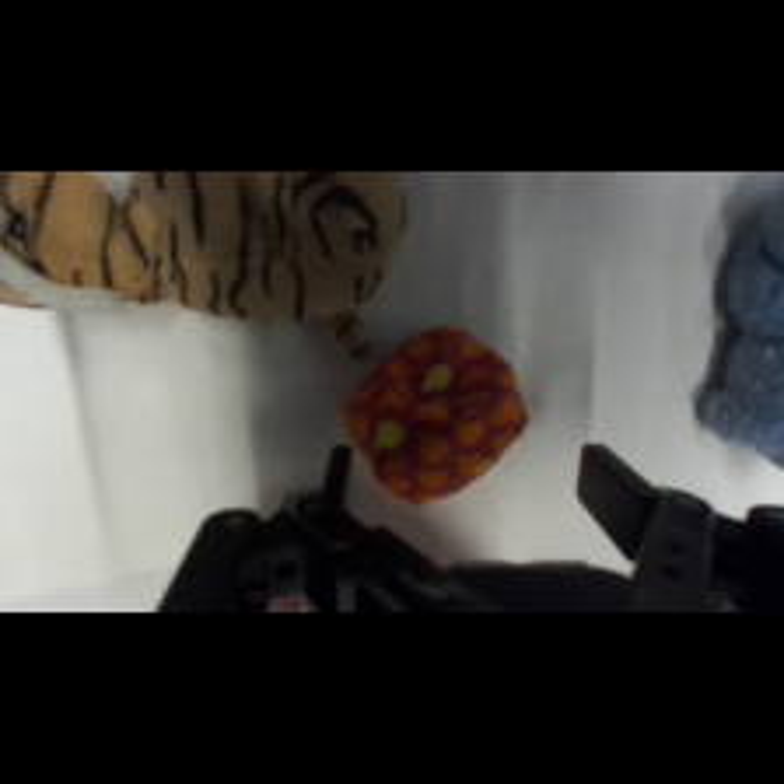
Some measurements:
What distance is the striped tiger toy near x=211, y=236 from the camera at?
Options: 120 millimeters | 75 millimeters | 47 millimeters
120 millimeters
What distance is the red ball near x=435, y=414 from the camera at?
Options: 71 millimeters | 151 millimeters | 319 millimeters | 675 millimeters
151 millimeters
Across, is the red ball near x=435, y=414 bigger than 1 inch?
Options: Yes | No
Yes
